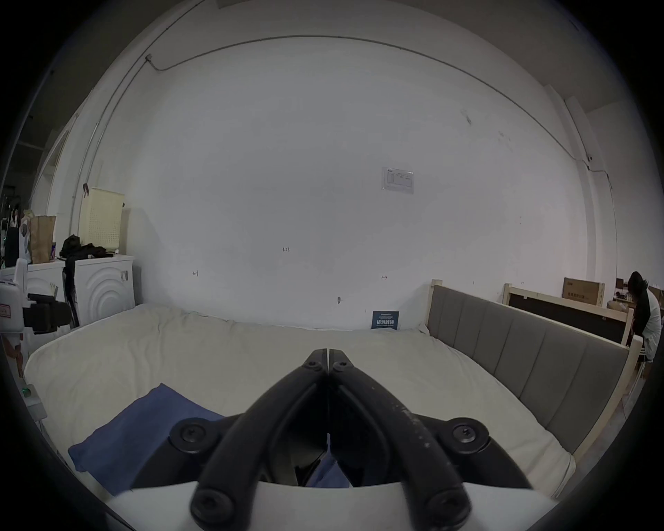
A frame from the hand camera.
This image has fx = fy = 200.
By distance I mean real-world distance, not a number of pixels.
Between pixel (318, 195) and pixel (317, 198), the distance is 0.02 metres.
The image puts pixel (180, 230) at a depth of 1.11 metres.
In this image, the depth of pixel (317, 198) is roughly 1.15 metres.
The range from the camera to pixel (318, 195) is 1.15 metres.
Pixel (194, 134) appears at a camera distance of 1.05 metres.
